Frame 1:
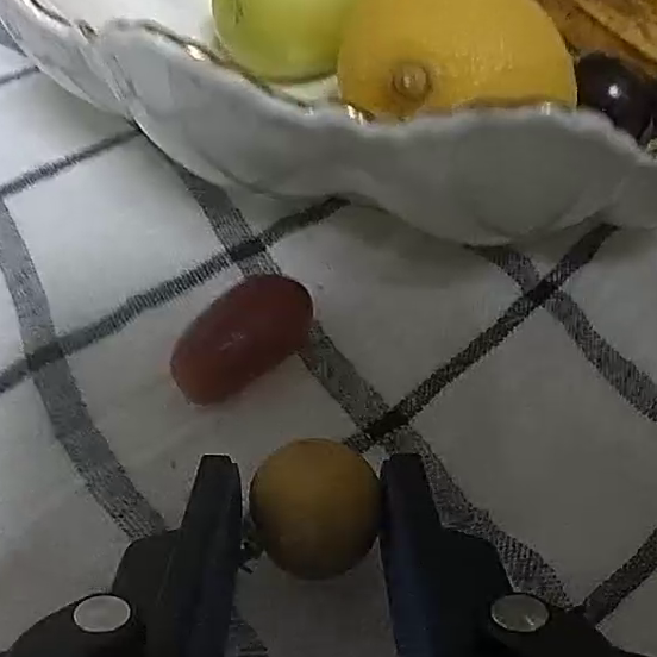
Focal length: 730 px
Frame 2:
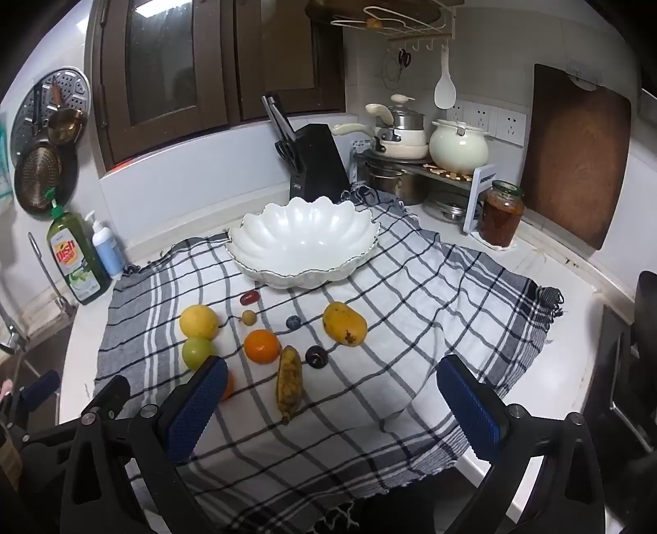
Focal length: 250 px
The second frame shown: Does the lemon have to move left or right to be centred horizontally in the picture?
right
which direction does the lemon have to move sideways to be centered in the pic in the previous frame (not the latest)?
left
